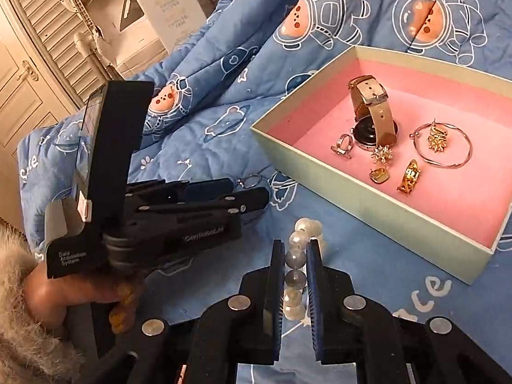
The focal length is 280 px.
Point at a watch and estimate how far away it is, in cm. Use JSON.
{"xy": [368, 95], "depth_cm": 19.8}
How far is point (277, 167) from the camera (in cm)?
25.5
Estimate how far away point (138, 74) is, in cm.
36.5
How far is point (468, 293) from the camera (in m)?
0.133
